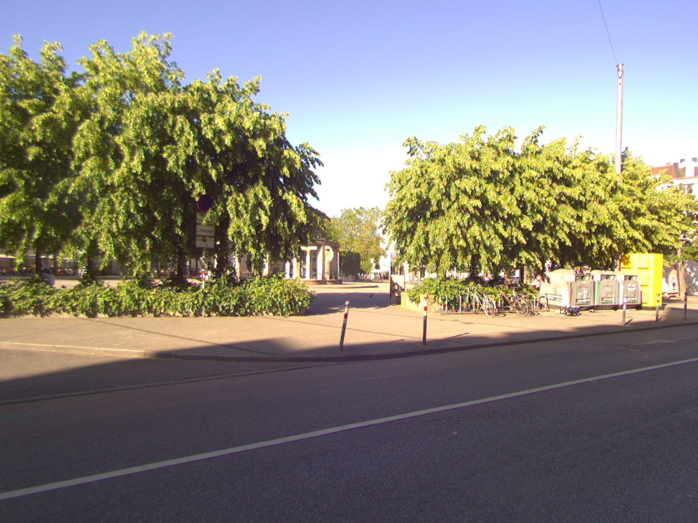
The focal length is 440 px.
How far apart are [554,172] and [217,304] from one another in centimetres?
1359

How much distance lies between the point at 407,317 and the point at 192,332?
21.3 ft

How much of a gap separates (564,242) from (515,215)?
4.89 m

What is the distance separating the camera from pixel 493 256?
15.4 m

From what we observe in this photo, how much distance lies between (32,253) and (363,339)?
35.1ft

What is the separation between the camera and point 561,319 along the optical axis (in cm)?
1386

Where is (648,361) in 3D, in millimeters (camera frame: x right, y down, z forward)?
(5188, 1655, 7337)

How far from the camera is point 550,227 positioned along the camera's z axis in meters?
17.3

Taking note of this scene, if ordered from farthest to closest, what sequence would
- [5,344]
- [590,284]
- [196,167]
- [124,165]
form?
[590,284] → [196,167] → [124,165] → [5,344]

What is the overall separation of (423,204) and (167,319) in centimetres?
956

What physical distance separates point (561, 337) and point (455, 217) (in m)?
5.87

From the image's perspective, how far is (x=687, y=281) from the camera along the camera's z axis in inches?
1416

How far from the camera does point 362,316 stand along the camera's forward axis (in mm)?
13478

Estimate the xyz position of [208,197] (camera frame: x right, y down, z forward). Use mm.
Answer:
(-4383, -1924, 13833)

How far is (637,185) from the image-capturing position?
1980 centimetres

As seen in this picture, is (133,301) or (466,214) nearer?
(133,301)

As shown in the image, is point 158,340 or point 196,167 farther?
point 196,167

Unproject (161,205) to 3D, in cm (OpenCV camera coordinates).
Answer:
(-530, -153, 1256)

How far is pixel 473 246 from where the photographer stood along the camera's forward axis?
15560 millimetres

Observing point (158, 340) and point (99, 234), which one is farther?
point (99, 234)

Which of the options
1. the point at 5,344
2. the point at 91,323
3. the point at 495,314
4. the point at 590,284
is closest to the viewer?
the point at 5,344

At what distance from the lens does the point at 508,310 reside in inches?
631

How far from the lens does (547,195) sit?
55.6 ft
